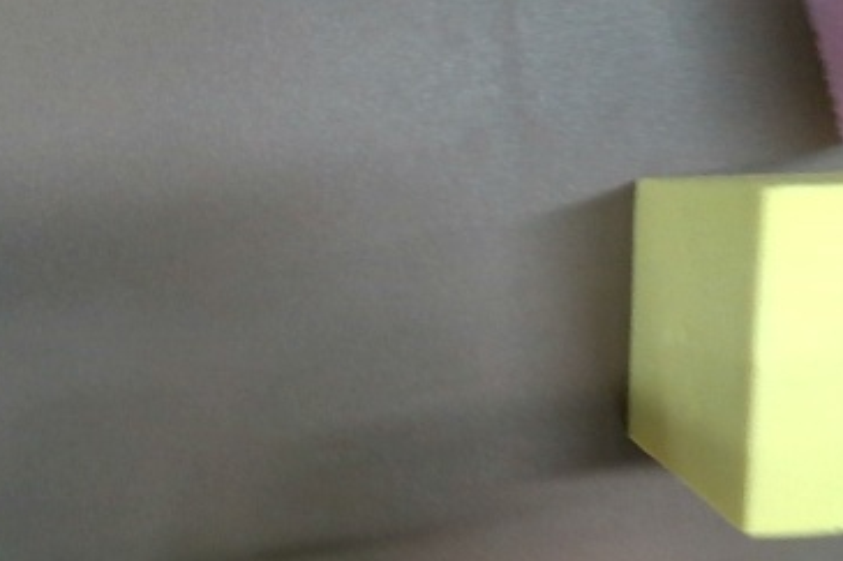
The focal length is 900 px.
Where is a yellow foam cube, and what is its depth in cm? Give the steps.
Position in the image: (837, 349)
Endpoints: (834, 174), (834, 529)
Apparent span = 529 - 174 = 355 px
True span: about 6.3 cm
Depth = focal length * true span / apparent span = 900 * 6.3 / 355 = 16.0 cm
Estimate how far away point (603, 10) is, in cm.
19.2
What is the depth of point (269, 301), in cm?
20.5
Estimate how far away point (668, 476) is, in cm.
21.5
